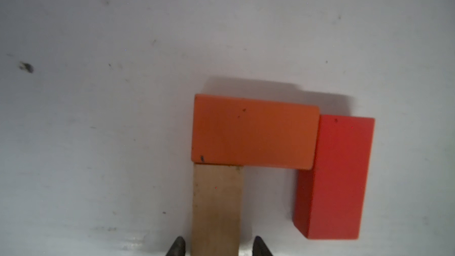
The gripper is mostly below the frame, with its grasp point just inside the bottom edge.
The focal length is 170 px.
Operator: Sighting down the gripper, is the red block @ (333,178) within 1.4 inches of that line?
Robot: No.
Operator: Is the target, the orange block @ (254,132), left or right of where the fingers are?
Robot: Right.
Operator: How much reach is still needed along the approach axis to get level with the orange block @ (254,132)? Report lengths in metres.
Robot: 0.012 metres.
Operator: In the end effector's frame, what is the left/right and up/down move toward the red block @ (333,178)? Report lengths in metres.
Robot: Right 0.058 metres, then up 0.037 metres.
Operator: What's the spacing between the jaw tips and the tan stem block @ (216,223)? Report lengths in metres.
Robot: 0.019 metres.
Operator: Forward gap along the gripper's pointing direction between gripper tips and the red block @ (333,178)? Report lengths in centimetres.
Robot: 0.7 centimetres.
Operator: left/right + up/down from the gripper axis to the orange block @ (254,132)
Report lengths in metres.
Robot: Right 0.017 metres, then up 0.058 metres.
